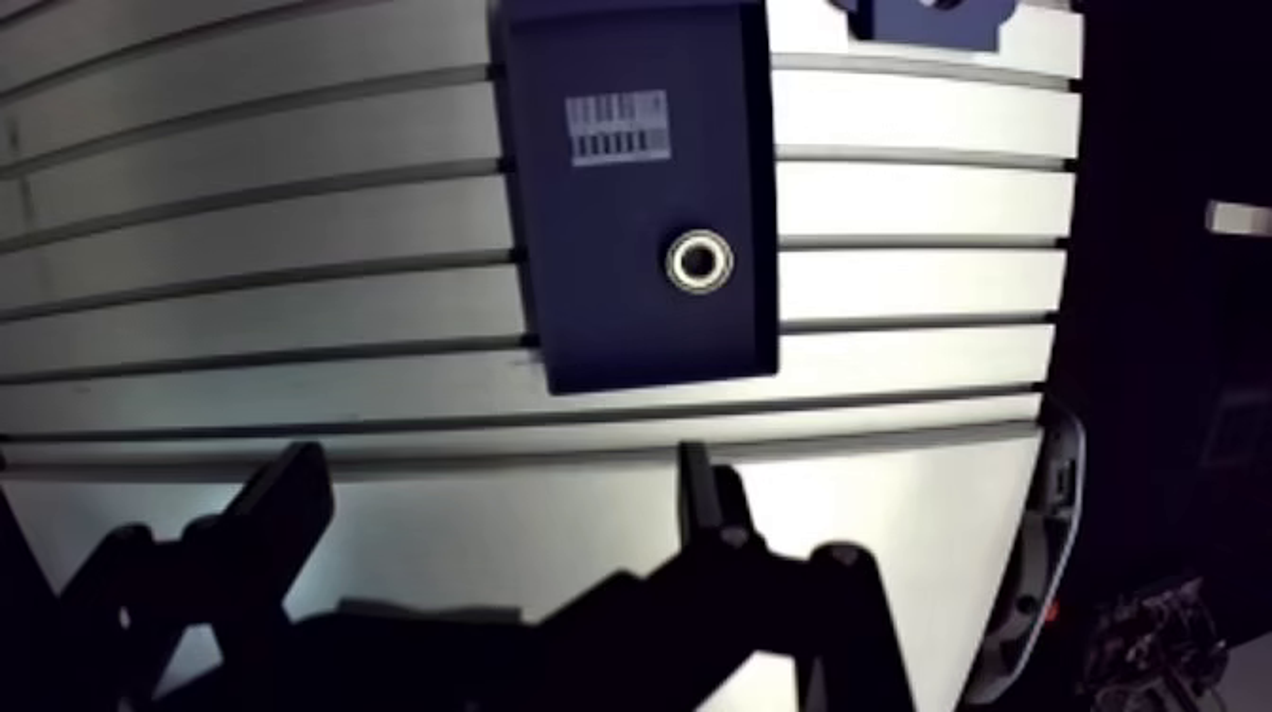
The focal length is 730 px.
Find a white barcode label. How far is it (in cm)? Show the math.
Pixel: (619, 122)
Edge pixels: (569, 132), (669, 124)
Apparent span = sqrt((669 - 569)**2 + (132 - 124)**2) = 100 px
Physical span ~ 5.1 cm
Distance from the camera = focal length * physical span / apparent span = 730 * 5.1 / 100 = 37.2 cm
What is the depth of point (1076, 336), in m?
1.474
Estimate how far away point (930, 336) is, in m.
0.415
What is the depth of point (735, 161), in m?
0.363
